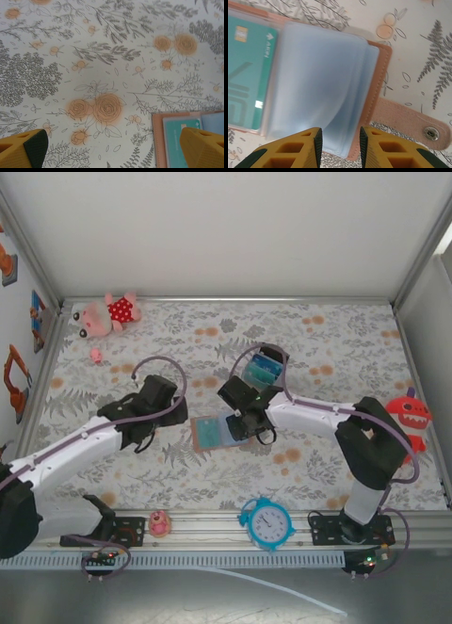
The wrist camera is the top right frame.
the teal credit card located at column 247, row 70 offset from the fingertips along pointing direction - 3.5 cm
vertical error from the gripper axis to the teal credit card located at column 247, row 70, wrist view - 3.3 cm up
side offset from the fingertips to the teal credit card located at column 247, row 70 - 7.5 cm left
